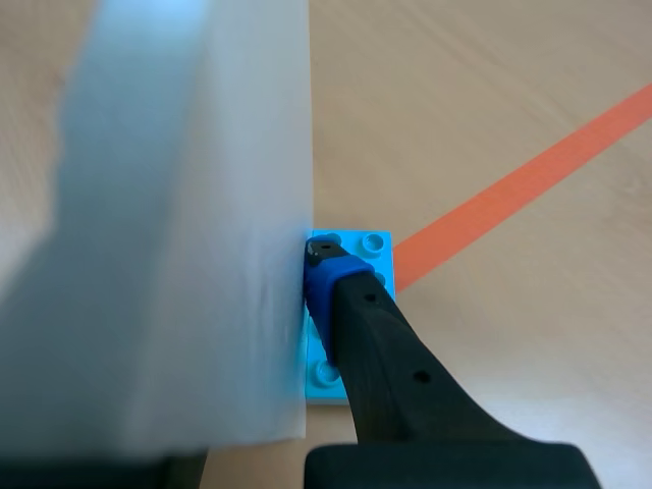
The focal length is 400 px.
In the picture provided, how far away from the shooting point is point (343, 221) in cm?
20.8

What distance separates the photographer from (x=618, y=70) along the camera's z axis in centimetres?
29.4

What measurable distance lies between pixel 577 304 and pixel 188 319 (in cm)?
17.8

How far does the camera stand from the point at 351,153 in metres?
0.235

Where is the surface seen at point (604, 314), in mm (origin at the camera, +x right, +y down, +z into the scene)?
(130, 34, 188)

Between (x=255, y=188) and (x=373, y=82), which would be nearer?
(x=255, y=188)

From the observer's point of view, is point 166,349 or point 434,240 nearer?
point 166,349

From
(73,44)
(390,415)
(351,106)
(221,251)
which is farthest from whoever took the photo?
(73,44)

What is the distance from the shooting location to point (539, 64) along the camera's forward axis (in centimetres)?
29.3

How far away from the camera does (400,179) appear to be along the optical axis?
0.741ft

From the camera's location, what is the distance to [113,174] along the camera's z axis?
7.54 inches

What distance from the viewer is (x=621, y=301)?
192 millimetres

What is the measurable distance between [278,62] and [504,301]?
192mm

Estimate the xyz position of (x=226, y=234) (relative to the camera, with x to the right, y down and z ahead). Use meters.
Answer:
(-0.047, -0.003, 0.177)

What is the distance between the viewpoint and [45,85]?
252 millimetres

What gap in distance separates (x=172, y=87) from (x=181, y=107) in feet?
0.058

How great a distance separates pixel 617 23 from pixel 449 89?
187mm
